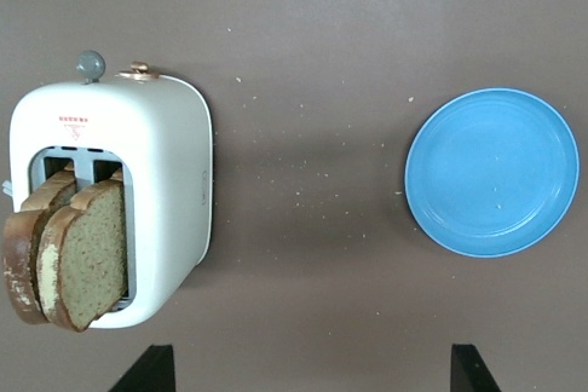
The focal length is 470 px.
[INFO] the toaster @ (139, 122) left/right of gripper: left
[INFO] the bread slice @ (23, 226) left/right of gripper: left
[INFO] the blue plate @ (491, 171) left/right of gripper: right
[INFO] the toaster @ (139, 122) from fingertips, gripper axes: left by 15.9 cm; up by 8.7 cm; forward by 23.1 cm
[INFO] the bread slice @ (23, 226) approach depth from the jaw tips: 17.9 cm
